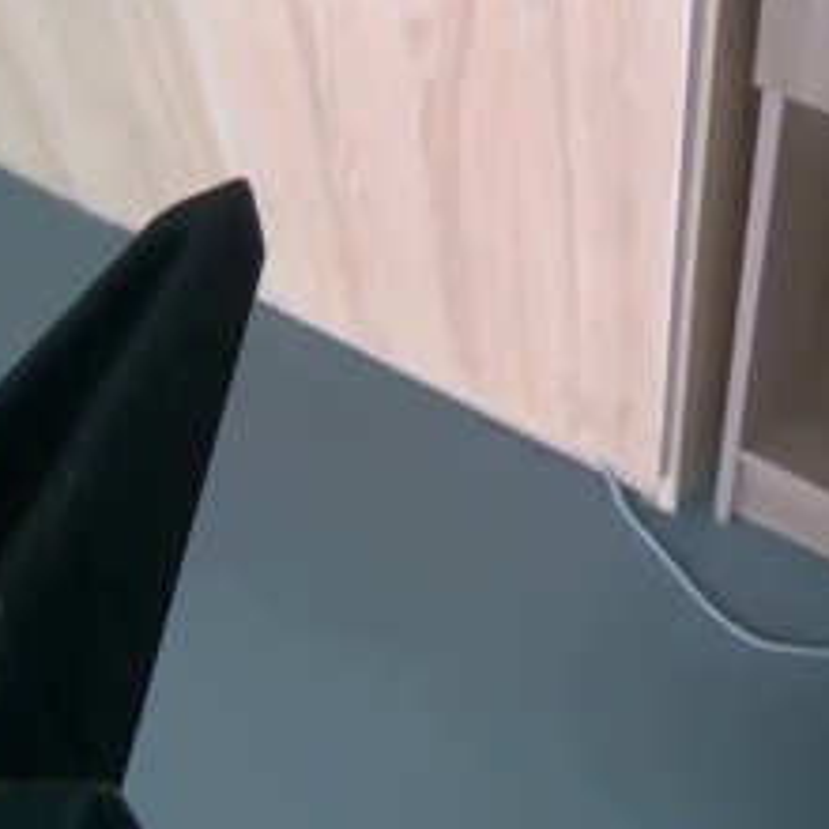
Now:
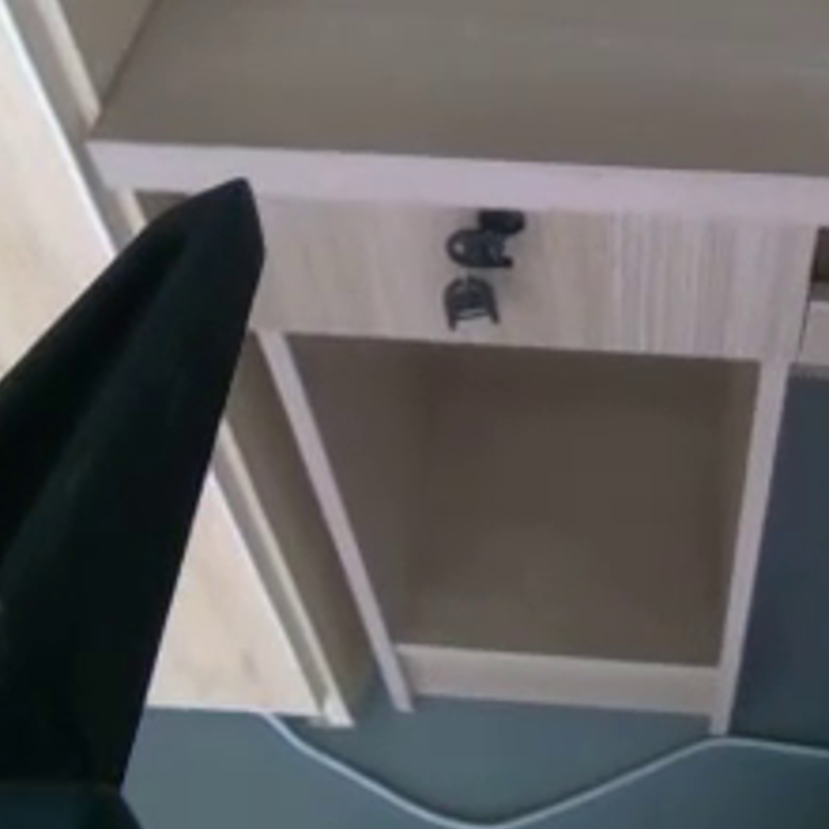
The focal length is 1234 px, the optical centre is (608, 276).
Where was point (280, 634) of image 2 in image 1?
[660, 396]
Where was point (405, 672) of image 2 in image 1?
[736, 483]
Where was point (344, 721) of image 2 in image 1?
[669, 508]
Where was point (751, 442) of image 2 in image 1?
out of view
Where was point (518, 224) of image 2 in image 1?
out of view
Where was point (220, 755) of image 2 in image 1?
[561, 494]
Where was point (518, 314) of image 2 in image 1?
out of view
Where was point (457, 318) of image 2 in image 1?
out of view
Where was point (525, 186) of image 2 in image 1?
out of view
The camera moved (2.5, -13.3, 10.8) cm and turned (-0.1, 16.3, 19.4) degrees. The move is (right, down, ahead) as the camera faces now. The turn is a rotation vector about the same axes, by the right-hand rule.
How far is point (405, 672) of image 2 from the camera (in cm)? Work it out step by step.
Same point in image 1: (736, 483)
Lens distortion: small
Without the rotation = (736, 483) rotated by (0.1, -16.3, -19.4) degrees = (451, 486)
Shift in y = 486 - 672 = -186 px
Pixels from centre = 486 - 276 = 210 px
Depth = (focal length * move down - pixels from centre * move ahead) / shift = (1234 * (-13.3) - 210 * 10.8) / (-186) = (-16412.2 - 2268) / (-186) = -18680.2 / (-186) = 100.4 cm
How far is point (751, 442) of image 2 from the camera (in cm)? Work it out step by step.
Same point in image 1: out of view, so can't triangulate
Depth ≈ 71.6 cm
